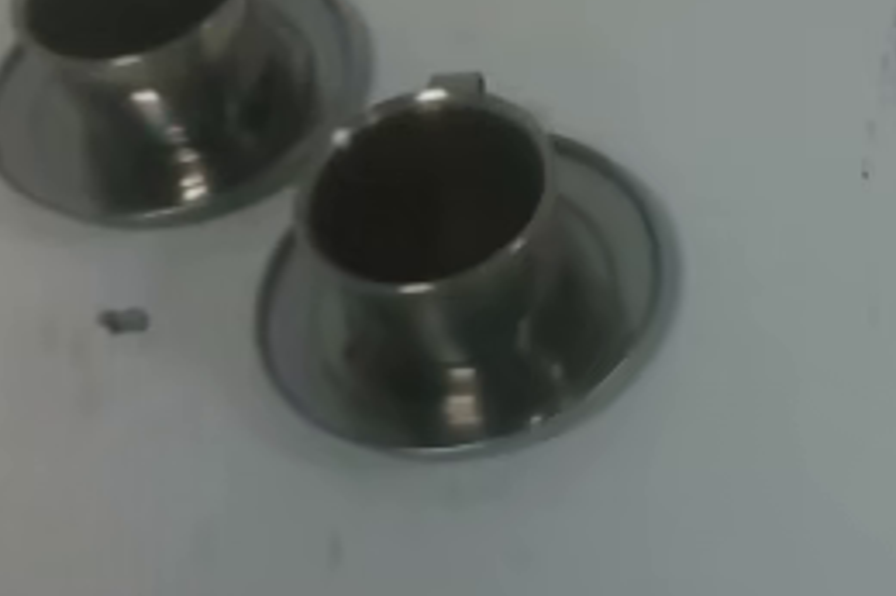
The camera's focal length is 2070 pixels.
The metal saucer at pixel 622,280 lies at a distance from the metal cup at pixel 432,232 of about 4.6 cm.
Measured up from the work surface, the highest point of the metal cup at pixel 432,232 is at 4.7 cm.
